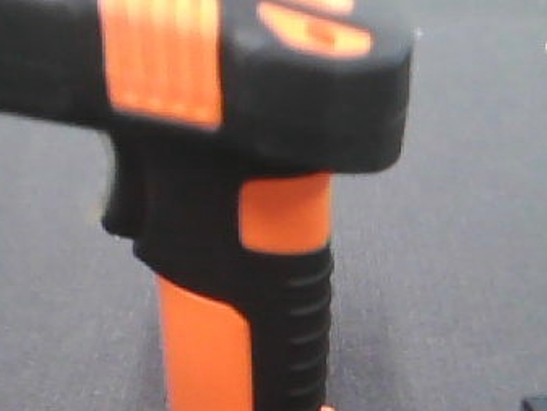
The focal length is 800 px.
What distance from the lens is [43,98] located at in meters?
0.14

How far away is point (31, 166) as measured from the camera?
443mm

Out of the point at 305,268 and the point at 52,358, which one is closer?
the point at 305,268

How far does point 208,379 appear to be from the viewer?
0.20 metres

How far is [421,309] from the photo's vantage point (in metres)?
0.33

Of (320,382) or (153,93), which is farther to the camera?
(320,382)

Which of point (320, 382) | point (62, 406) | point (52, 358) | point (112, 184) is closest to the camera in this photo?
point (112, 184)

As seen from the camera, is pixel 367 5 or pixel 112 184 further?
pixel 112 184

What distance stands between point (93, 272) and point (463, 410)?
6.69 inches

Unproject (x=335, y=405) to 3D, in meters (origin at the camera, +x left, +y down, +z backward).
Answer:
(-0.022, 0.072, -0.286)

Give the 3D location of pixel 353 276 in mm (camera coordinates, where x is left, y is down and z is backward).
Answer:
(-35, 32, -354)

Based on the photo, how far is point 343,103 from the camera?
0.488 ft

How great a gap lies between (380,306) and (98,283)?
12.3 cm

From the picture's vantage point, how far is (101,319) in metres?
0.33

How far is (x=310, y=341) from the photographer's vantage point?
202 millimetres

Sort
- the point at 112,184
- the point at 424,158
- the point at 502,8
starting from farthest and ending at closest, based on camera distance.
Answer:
the point at 502,8 → the point at 424,158 → the point at 112,184

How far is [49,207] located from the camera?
1.329 ft

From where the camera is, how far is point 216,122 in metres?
0.15

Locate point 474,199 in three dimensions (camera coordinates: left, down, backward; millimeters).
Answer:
(-103, -3, -414)

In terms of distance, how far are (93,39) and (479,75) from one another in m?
0.46

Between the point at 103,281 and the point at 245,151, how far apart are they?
21.1 cm

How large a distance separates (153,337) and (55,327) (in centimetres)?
4.2

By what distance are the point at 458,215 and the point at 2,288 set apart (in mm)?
220
